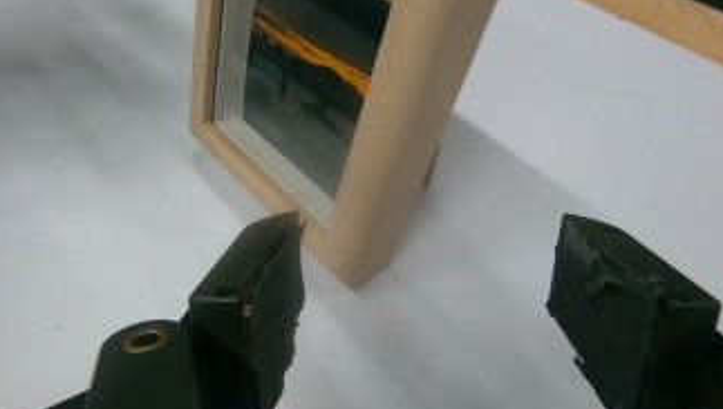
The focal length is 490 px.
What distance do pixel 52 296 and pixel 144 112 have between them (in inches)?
4.47

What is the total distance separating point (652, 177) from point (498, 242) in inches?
3.56

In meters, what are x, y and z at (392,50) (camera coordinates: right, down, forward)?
(0.009, -0.045, 0.143)

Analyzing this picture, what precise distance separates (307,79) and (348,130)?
2.9cm

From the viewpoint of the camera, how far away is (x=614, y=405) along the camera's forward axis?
0.075 meters

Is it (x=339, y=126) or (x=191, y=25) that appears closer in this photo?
(x=339, y=126)

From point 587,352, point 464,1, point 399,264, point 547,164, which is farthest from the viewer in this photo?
point 547,164

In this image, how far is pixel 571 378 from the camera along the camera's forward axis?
0.578 ft

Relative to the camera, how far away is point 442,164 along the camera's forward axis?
0.805 ft

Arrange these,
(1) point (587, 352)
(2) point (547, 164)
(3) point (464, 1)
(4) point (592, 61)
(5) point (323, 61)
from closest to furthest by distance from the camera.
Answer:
(1) point (587, 352)
(3) point (464, 1)
(5) point (323, 61)
(2) point (547, 164)
(4) point (592, 61)

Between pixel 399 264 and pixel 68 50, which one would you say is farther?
pixel 68 50

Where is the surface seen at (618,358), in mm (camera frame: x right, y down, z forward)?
(40, 24, 74)

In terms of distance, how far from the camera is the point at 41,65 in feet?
1.001

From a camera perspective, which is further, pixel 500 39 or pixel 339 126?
pixel 500 39

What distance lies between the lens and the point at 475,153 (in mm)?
249

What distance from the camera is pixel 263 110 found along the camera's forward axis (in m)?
0.222

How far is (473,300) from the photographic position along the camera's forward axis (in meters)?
0.197

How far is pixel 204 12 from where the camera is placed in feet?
0.694

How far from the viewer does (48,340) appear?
19.4 cm

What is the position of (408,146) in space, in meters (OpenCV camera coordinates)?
(0.015, -0.019, 0.159)

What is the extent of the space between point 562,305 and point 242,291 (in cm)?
5.9

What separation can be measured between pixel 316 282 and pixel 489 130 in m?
0.125

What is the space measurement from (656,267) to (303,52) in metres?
0.155
